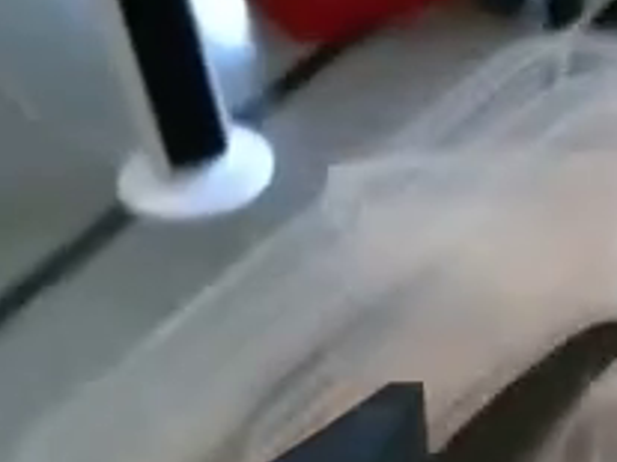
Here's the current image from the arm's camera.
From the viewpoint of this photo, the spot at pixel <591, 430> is 35.6 centimetres away.
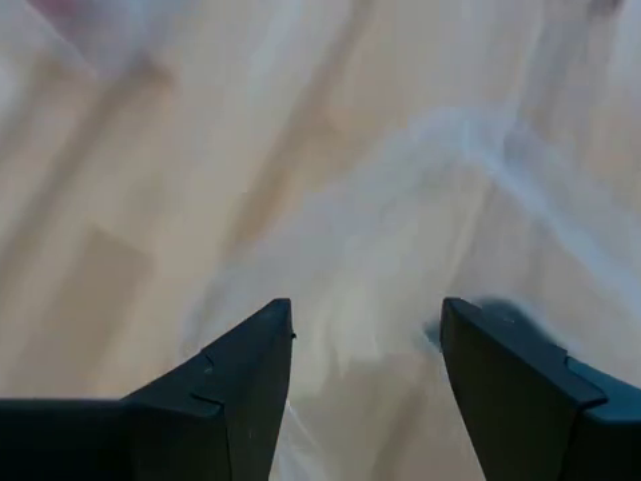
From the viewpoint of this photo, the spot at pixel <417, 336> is 19.5 centimetres away.
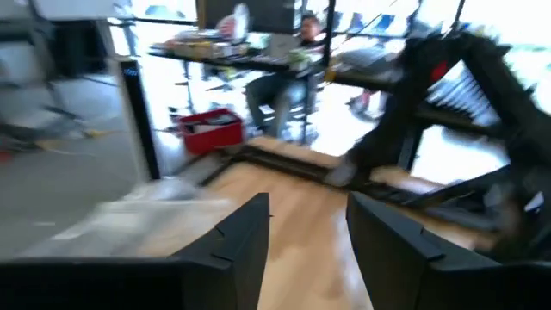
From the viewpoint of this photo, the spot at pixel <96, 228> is 40.8 centimetres away.
